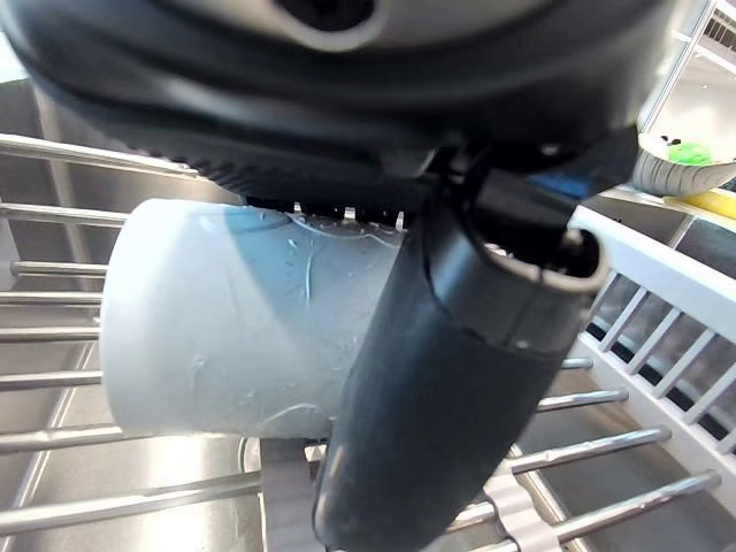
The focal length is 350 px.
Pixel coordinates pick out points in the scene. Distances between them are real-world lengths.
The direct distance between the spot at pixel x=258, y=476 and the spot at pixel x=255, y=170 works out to 8.7 cm.
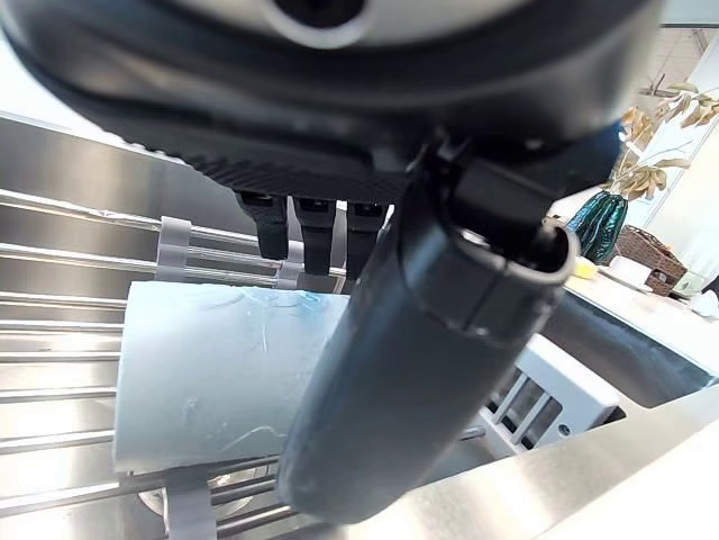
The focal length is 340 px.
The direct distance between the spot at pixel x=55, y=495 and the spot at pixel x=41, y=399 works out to 5.8 cm.
